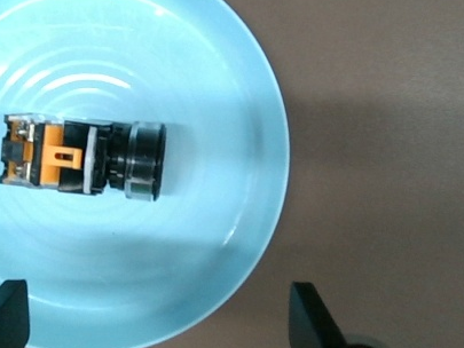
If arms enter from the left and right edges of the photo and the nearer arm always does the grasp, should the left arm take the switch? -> yes
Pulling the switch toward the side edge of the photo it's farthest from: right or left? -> right
